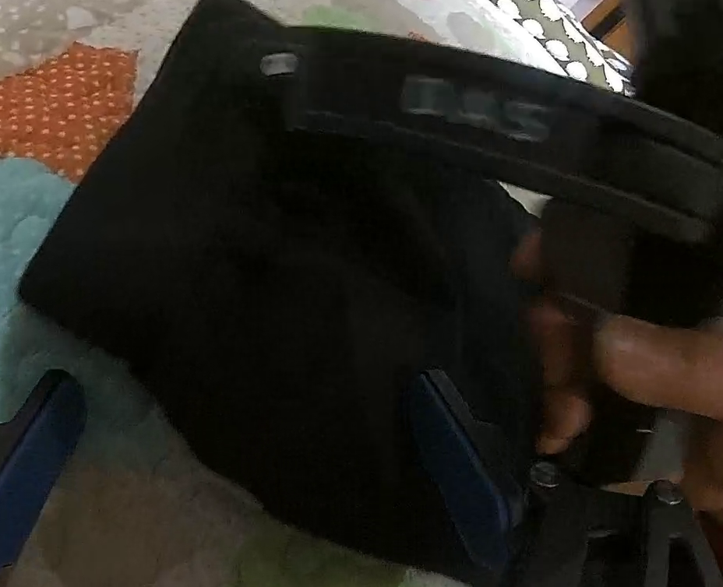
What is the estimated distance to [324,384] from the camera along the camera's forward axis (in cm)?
13.2

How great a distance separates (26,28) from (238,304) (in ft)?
0.446

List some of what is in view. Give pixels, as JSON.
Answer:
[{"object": "folded black pants", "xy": [269, 265]}]

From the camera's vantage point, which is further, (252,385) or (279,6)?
(279,6)

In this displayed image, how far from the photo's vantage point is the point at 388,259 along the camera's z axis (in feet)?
0.549

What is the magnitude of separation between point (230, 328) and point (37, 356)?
0.051m

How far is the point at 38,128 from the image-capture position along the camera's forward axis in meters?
0.117

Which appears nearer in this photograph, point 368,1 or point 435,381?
point 435,381

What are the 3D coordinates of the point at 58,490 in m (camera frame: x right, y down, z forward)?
(-0.067, 0.048, 0.089)

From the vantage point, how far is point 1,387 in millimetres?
87

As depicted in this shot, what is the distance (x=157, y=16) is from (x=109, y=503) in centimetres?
19.4

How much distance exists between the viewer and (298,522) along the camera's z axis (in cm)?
12.5

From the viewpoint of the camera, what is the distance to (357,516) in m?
0.131

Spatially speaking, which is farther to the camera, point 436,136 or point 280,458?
point 280,458

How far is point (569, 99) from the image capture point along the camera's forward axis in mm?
68

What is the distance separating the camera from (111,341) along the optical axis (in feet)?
0.347

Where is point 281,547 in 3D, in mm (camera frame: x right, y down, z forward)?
(-18, 72, 121)

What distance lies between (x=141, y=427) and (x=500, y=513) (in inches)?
3.39
